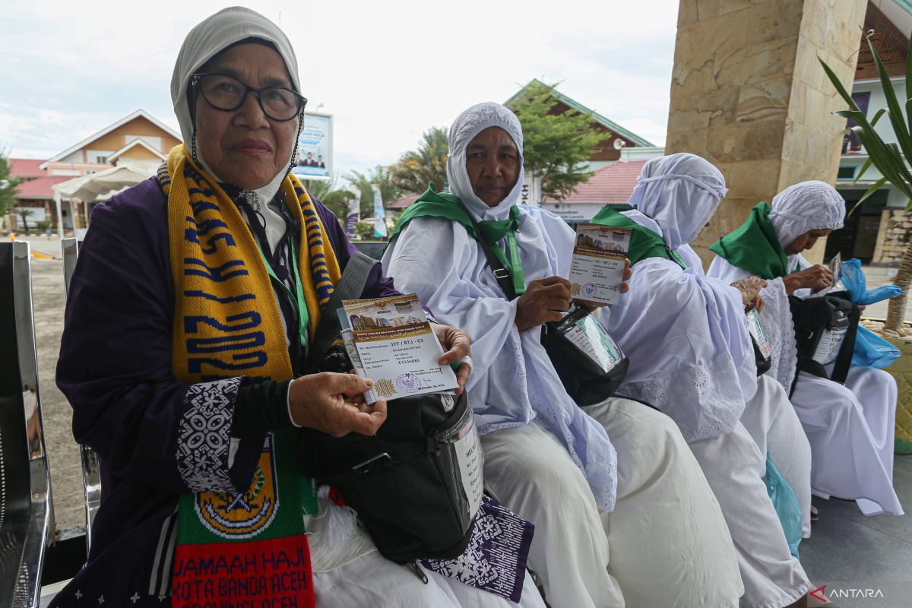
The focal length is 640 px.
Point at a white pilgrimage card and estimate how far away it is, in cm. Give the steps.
Position in the image: (397, 346)
Opposite edges: (360, 300), (433, 392)
Apparent size = sqrt((433 - 360)^2 + (392 - 300)^2) = 117 px
Real size ≈ 13.9 cm
Depth = focal length * real size / apparent size = 640 * 13.9 / 117 = 76.0 cm
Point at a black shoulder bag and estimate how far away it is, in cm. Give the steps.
Position in the image: (398, 457)
Opposite edges: (327, 305), (448, 558)
Apparent size = sqrt((448 - 327)^2 + (558 - 305)^2) = 280 px
Real size ≈ 34.6 cm
Depth = focal length * real size / apparent size = 640 * 34.6 / 280 = 79.1 cm
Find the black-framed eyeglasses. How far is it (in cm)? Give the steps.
Position in the image: (239, 91)
Opposite edges: (191, 83), (302, 108)
Apparent size = sqrt((302 - 191)^2 + (108 - 83)^2) = 114 px
Real size ≈ 15.1 cm
Depth = focal length * real size / apparent size = 640 * 15.1 / 114 = 84.8 cm
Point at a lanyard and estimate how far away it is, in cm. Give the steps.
Position in the image: (298, 288)
Opposite edges: (289, 226), (306, 343)
Apparent size = sqrt((306 - 289)^2 + (343 - 226)^2) = 118 px
Real size ≈ 16.6 cm
Depth = focal length * real size / apparent size = 640 * 16.6 / 118 = 90.0 cm
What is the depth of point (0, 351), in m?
0.934
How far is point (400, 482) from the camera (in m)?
0.770
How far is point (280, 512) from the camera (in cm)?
77.8
